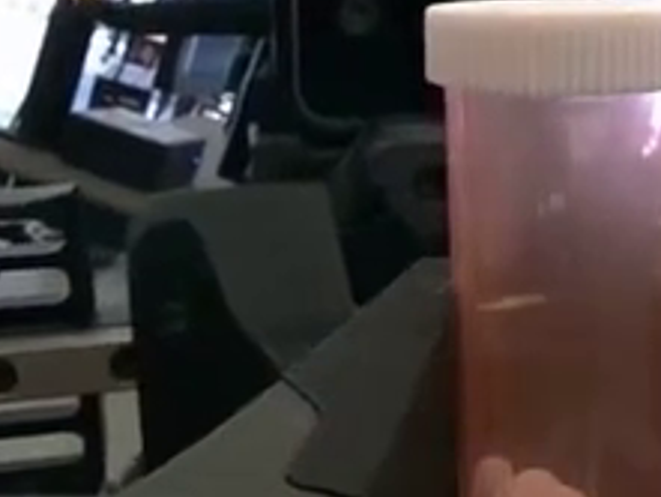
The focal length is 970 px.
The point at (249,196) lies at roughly 14.8 cm from the camera.
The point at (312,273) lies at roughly 14.0 cm from the camera.
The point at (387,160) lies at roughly 17.1 cm from the camera.
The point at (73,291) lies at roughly 16.9 cm from the camera.
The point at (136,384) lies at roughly 16.8 cm from the camera.
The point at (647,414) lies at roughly 8.8 cm from the camera.
